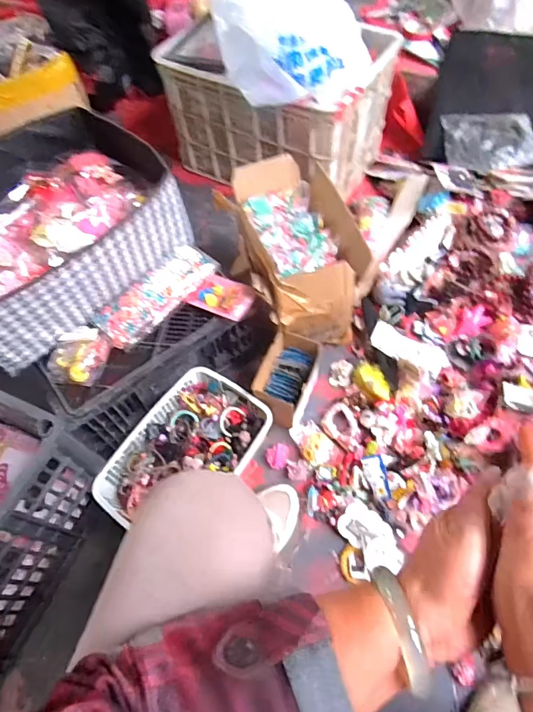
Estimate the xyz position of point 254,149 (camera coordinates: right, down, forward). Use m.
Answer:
(-0.029, -0.507, 1.077)

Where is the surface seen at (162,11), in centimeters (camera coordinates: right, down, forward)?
(-31.0, -102.4, 130.1)

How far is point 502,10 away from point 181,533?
1.513 meters

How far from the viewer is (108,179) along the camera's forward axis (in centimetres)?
81.6

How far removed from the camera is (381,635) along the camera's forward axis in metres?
0.268

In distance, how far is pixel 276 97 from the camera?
87.9 centimetres

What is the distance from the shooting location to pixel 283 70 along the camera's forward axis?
82.8cm

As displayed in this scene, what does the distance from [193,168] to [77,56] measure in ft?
1.490

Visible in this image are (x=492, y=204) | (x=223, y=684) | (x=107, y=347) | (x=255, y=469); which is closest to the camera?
(x=223, y=684)

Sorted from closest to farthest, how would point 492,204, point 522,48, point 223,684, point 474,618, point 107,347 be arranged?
point 223,684 < point 474,618 < point 107,347 < point 492,204 < point 522,48

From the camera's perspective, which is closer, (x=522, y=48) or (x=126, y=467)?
(x=126, y=467)

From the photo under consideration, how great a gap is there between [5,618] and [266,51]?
1.066 m

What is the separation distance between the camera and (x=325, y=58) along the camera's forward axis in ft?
2.736

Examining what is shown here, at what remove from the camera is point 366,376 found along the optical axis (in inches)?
34.38

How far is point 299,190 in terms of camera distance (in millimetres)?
893

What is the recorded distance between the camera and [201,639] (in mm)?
269

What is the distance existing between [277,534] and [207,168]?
988mm

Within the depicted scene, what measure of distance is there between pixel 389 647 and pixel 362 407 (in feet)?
2.050

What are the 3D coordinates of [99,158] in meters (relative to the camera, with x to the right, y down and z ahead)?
(-0.319, -0.377, 0.836)

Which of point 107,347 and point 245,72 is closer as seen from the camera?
point 107,347

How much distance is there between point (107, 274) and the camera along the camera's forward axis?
715 mm

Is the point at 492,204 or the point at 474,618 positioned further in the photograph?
the point at 492,204

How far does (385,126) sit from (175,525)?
1253mm
